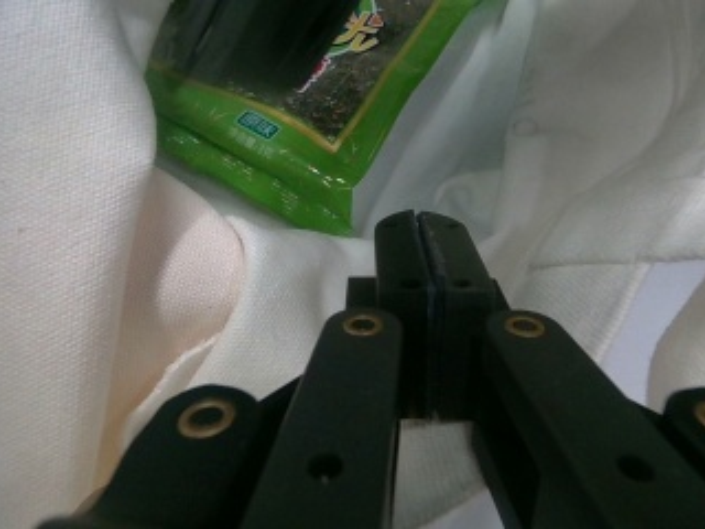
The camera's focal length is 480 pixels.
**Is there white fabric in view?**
Yes, there is white fabric.

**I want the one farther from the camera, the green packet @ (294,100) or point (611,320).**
Looks like the green packet @ (294,100).

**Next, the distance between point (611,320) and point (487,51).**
14.9 centimetres or so.

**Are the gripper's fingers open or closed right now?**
The gripper's fingers are closed together.

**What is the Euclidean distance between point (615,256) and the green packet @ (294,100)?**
roughly 11.1 centimetres

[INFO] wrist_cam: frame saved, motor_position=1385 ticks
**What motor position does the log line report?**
1385 ticks

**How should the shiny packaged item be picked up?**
Gently by an edge, without crushing it.

